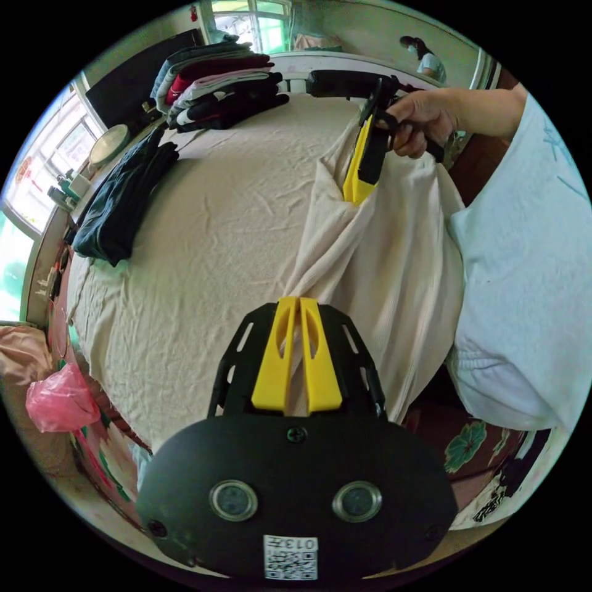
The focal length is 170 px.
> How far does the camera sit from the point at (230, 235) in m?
0.237
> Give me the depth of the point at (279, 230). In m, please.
0.235
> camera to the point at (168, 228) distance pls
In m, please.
0.249
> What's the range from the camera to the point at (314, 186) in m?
0.249
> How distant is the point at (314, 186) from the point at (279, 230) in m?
0.103
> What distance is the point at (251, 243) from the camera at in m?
0.232
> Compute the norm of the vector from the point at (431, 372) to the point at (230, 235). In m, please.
0.347
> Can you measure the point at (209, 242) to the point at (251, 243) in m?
0.070
